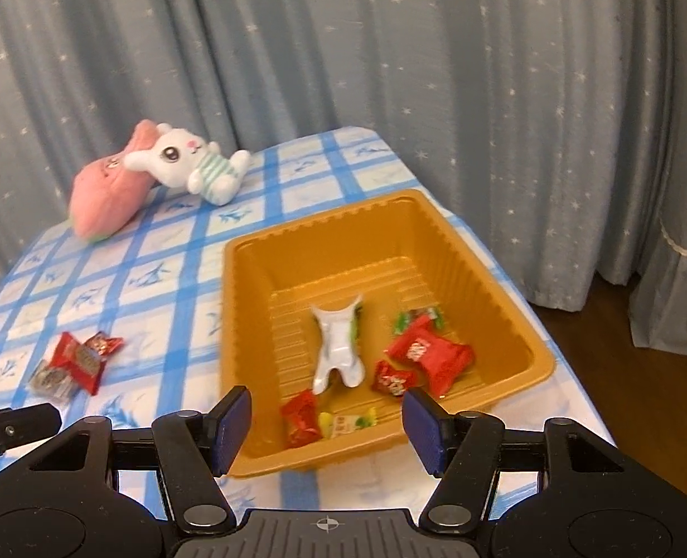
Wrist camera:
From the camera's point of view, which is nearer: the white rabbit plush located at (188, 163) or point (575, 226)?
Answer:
The white rabbit plush located at (188, 163)
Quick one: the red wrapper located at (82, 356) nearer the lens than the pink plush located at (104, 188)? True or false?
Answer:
True
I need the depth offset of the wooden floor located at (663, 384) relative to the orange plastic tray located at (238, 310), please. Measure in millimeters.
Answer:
646 millimetres
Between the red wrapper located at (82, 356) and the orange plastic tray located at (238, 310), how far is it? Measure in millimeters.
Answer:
193 millimetres
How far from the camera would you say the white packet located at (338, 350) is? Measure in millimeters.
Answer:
335 millimetres
